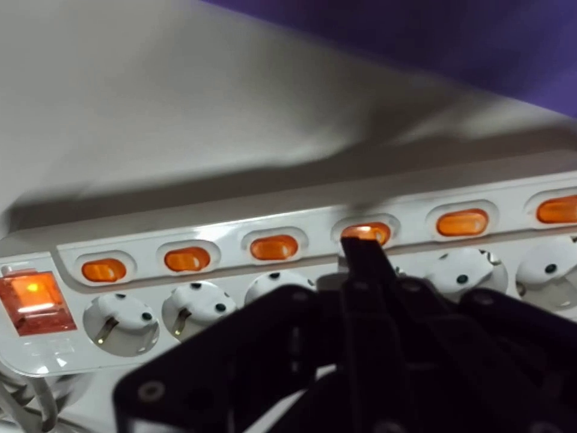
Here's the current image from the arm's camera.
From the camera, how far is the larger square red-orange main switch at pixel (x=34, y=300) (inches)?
8.6 inches

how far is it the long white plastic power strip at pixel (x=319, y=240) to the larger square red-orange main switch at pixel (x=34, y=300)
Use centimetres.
14.5 centimetres

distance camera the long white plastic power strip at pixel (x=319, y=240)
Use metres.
0.203 metres

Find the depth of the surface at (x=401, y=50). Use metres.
0.199 metres

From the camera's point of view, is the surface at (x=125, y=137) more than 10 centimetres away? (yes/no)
yes

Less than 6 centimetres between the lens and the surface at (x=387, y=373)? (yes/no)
no

